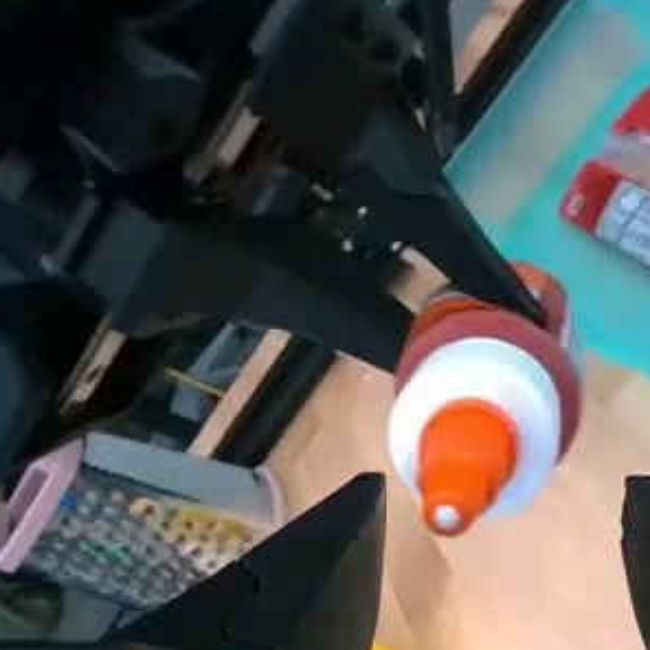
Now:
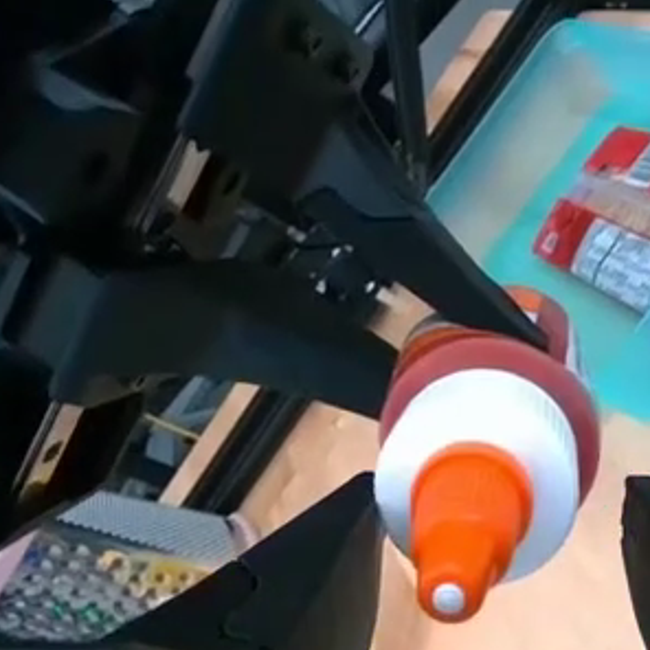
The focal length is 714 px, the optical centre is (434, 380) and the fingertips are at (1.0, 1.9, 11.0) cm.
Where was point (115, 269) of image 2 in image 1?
[172, 217]
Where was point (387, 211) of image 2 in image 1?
[416, 189]
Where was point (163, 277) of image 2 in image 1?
[213, 229]
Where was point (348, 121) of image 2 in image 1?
[388, 103]
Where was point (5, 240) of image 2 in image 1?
[76, 183]
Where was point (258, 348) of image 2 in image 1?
[291, 300]
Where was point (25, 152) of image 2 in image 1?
[105, 108]
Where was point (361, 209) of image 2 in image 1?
[394, 186]
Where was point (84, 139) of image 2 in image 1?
[160, 103]
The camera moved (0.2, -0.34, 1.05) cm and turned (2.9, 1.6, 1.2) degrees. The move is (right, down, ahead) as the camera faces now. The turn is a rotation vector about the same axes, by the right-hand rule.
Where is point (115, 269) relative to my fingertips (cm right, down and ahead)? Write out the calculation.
Same point in image 1: (172, 217)
Lens distortion: small
With the camera's turn undone = (172, 217) rotated by (-2.9, -1.6, -1.2) degrees = (149, 259)
Disparity in x = 149 − 115 = 34 px
Pixels from centre = 149 − 434 = -285 px
Depth = (focal length × move right − pixels from centre × move ahead) / disparity = (714 × 0.2 − (-285) × 1.05) / 34 = (142.8 − (-299.25)) / 34 = 442.05 / 34 = 13.0 cm
Right of the camera = (x − centre x) × depth / focal length = (115 − 434) × 13.0 / 714 = -5.8 cm
Down from the camera = (y − centre y) × depth / focal length = (269 − 380) × 13.0 / 714 = -2.0 cm
Offset = (right, down, depth) − fingertips = (-5.8, -2.0, 13.0) − (1.0, 1.9, 11.0) = (-6.8, -3.9, 2.0) cm
If I closed now, would that point be between the fingertips? no
